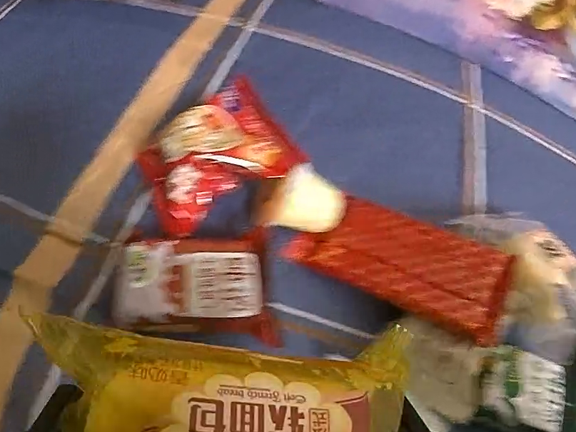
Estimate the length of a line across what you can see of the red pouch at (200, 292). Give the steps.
True span ~ 7.0 cm
Edge pixels: (113, 300), (263, 288)
Span in pixels = sqrt((263 - 113)**2 + (300 - 288)**2) = 150 px
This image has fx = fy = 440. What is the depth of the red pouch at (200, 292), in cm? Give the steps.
Depth = focal length * true span / span in pixels = 440 * 7.0 / 150 = 20.5 cm
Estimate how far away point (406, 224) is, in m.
0.226
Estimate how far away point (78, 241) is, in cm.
23.6
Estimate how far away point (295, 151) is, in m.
0.209
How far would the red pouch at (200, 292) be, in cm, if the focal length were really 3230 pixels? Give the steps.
Depth = focal length * true span / span in pixels = 3230 * 7.0 / 150 = 150.7 cm
